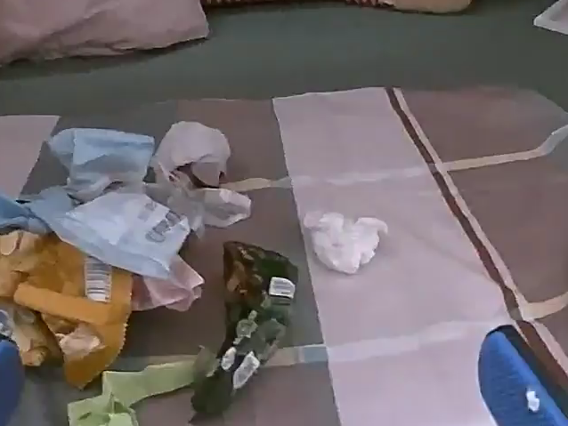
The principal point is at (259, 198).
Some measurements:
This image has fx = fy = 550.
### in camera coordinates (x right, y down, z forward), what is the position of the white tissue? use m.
(0.068, 0.046, 0.418)

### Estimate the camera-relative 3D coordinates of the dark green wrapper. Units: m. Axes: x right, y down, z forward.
(-0.001, 0.087, 0.323)

